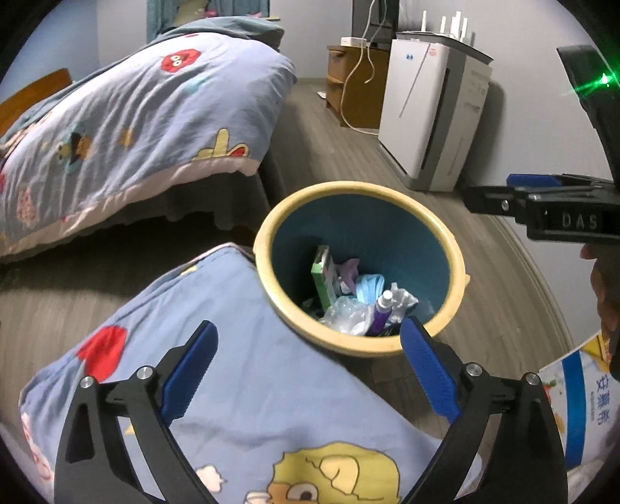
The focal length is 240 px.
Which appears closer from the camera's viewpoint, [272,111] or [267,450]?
[267,450]

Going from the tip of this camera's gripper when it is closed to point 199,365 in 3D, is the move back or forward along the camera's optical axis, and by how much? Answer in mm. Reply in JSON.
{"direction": "back", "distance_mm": 45}

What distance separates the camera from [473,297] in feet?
1.76

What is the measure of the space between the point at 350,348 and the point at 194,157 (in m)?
0.30

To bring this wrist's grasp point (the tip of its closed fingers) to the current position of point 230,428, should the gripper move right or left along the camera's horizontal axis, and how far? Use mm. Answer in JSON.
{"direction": "left", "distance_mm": 73}

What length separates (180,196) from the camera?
426 millimetres

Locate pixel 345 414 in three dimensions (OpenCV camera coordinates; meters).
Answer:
(0.032, 0.144, 0.181)

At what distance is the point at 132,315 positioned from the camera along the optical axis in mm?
225

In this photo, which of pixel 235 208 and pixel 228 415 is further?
pixel 235 208

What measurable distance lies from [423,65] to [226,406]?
0.95m

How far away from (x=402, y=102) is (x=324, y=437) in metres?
1.00

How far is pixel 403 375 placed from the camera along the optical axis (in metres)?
0.42

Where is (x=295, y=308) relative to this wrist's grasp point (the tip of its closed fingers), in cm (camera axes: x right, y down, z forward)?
(-1.4, 1.5, 9.0)

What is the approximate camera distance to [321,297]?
0.40 metres

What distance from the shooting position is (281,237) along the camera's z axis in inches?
12.49

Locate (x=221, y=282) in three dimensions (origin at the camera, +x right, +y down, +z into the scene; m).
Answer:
(-0.105, 0.031, 0.265)

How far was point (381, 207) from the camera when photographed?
14.37 inches

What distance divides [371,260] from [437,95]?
59.2cm

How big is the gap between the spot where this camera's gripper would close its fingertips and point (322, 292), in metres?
0.27

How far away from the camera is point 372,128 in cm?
123.7

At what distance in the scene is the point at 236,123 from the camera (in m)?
0.26

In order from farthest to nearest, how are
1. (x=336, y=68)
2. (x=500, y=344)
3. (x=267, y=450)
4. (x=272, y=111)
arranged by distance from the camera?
(x=336, y=68)
(x=500, y=344)
(x=272, y=111)
(x=267, y=450)

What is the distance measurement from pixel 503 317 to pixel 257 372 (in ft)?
2.16

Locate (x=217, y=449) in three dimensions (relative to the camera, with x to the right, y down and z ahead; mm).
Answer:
(-86, 180, 154)

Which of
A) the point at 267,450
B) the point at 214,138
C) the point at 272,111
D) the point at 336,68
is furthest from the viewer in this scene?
the point at 336,68

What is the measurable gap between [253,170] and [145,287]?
0.47 meters

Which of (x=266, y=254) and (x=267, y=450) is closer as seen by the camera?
(x=267, y=450)
